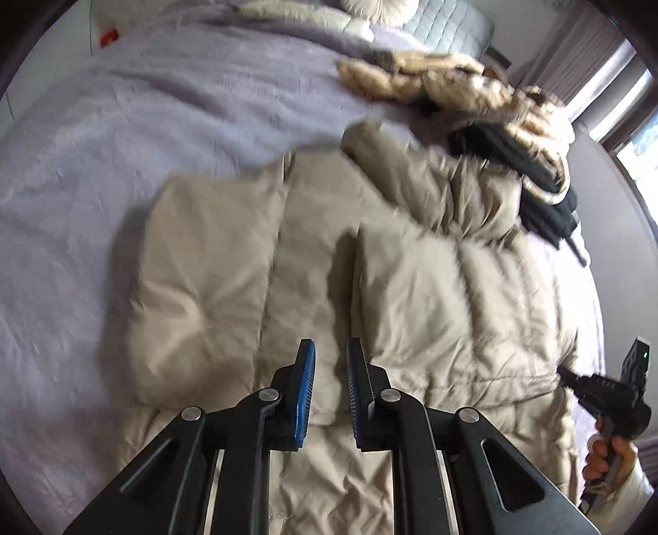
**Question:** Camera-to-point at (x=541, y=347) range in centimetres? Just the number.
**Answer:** 18.8

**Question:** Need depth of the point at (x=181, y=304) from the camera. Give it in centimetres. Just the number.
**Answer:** 13.2

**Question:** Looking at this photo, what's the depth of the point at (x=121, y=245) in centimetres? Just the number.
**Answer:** 16.4

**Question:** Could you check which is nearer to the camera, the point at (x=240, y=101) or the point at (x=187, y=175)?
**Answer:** point at (x=187, y=175)

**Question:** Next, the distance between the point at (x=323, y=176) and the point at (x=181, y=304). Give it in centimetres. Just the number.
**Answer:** 15.0

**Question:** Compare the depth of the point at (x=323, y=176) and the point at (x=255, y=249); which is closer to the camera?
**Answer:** point at (x=255, y=249)

